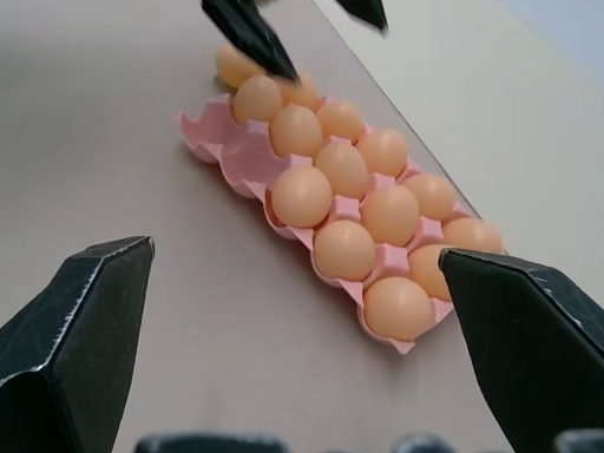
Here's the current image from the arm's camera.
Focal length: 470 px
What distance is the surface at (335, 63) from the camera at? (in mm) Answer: 502mm, roughly.
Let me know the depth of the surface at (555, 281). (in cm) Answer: Approximately 7.5cm.
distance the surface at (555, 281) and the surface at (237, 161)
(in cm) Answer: Roughly 27.7cm in a straight line.
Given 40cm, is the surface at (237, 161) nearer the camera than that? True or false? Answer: True
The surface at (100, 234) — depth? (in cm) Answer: Close to 28.2cm.
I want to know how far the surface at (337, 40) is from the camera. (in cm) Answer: Depth: 53.5cm.
